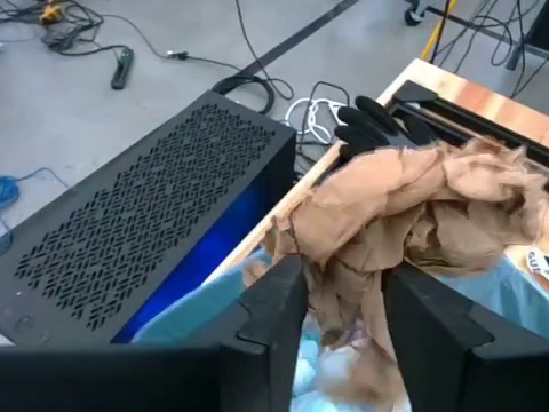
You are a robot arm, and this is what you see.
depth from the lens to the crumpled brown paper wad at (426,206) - 4 inches.
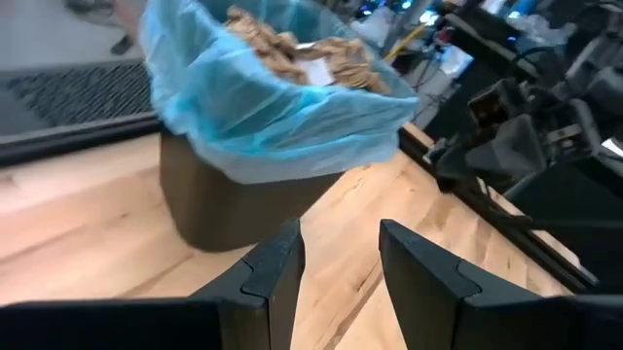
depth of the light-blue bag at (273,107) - 8 inches.
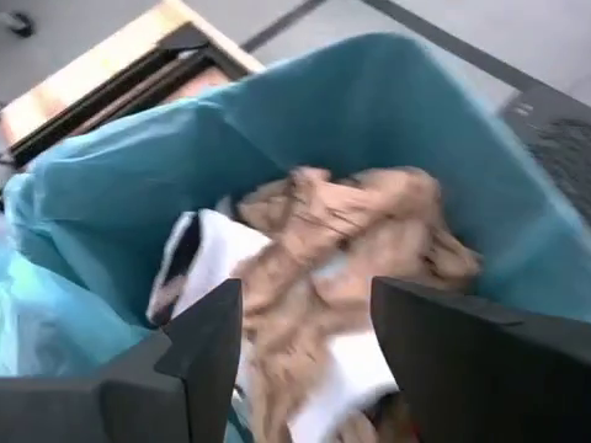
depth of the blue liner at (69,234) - 7 inches.
